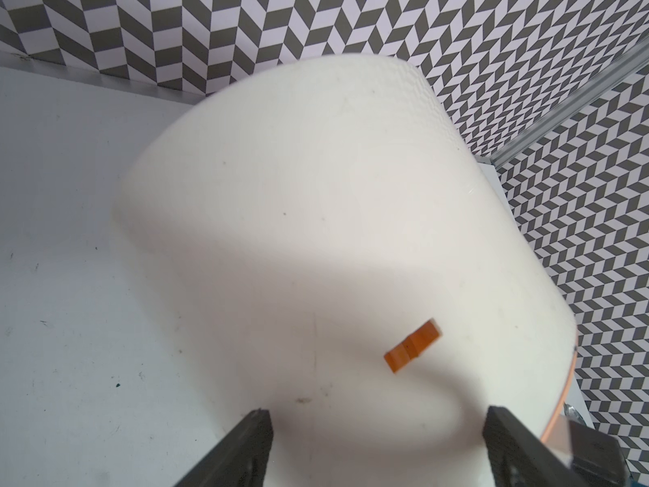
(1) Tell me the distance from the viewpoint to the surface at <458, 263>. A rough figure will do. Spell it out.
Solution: four inches
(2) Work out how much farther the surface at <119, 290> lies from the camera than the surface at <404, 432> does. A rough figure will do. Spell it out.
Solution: seven inches
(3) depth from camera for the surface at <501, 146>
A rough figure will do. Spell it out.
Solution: twenty-six inches
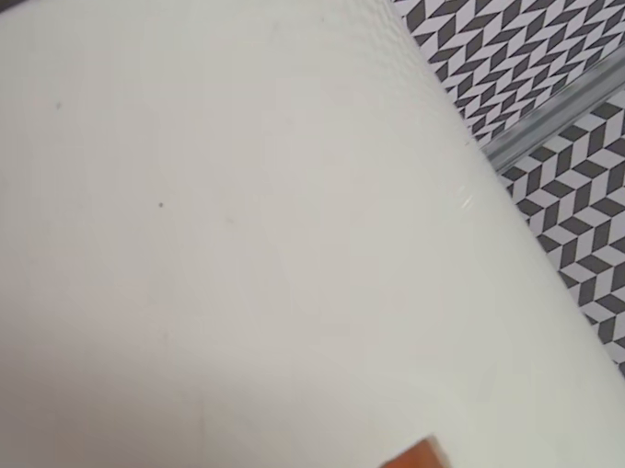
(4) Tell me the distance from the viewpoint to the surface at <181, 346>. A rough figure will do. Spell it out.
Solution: four inches
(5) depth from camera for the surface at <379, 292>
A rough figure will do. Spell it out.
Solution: five inches
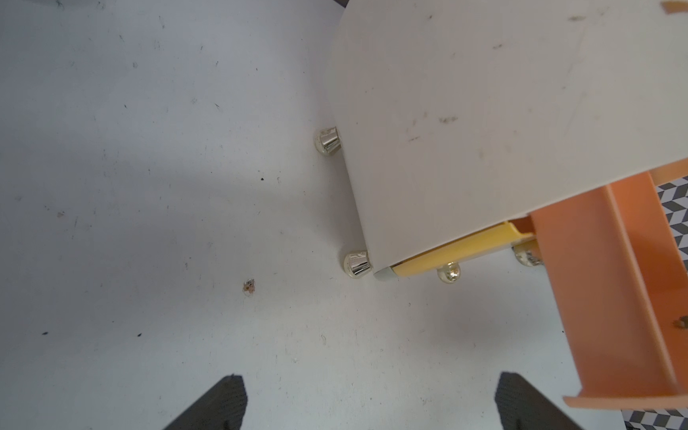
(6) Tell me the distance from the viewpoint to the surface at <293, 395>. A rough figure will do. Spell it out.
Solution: eight inches
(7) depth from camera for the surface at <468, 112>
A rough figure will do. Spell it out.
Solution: five inches
